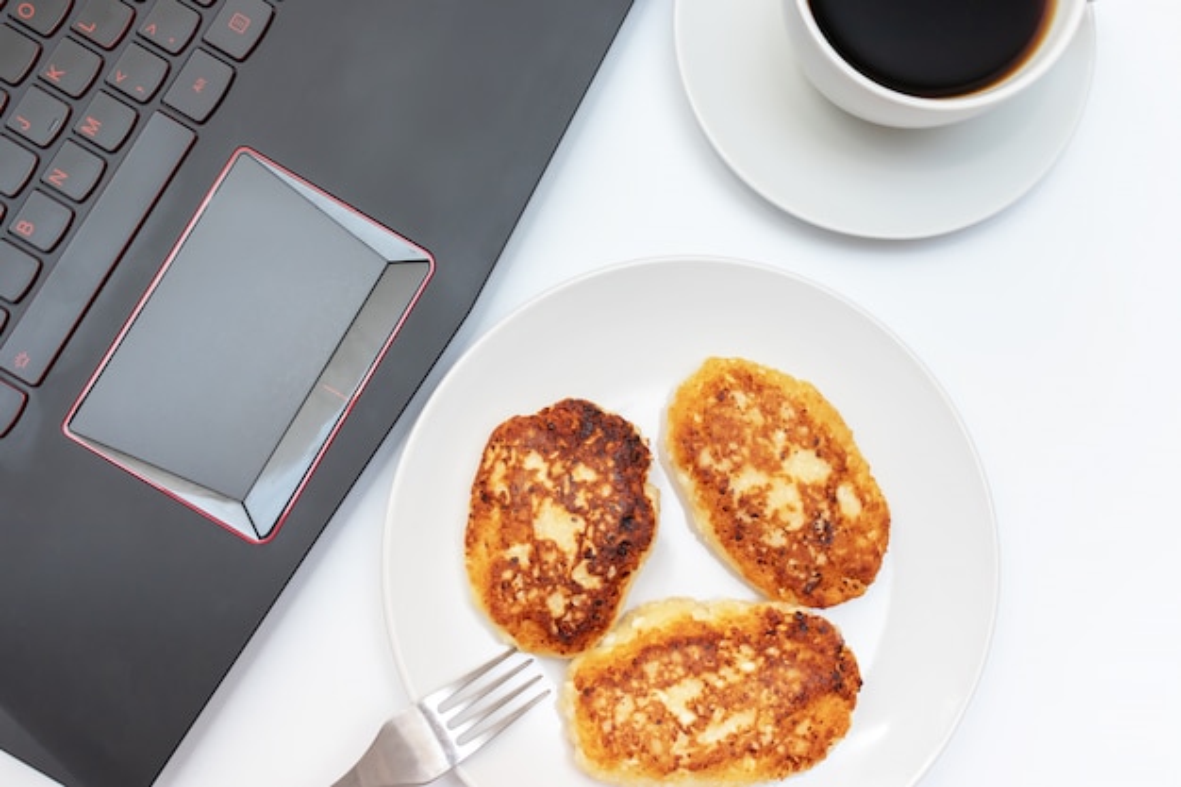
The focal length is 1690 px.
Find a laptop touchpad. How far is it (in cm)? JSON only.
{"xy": [249, 348], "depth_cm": 54.2}
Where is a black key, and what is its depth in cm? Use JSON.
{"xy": [199, 85], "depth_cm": 52.6}
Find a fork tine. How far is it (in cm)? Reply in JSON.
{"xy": [483, 703], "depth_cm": 58.4}
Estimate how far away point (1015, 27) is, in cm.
56.4
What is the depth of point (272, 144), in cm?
53.8
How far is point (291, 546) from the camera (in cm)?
54.5
